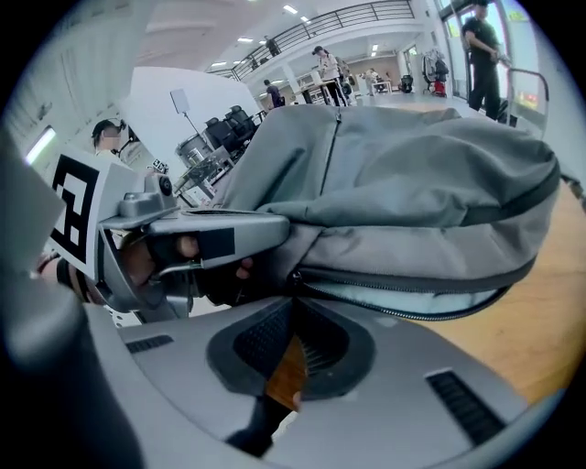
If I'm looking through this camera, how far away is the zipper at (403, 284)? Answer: 3.0 inches.
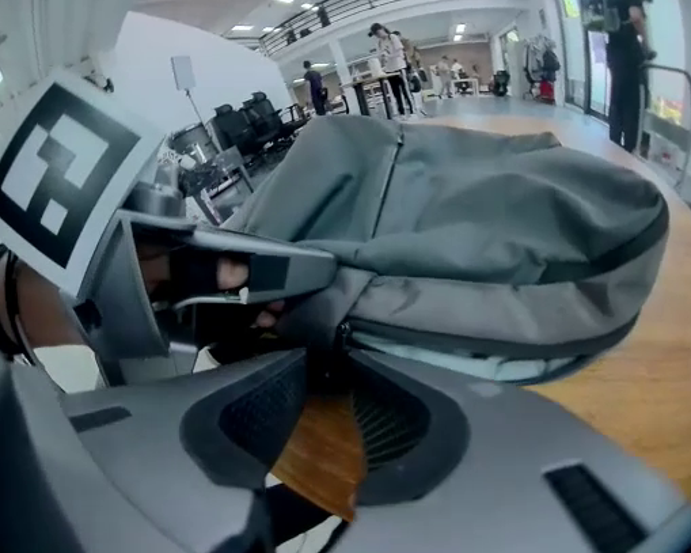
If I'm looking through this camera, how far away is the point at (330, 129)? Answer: 9.4 inches.
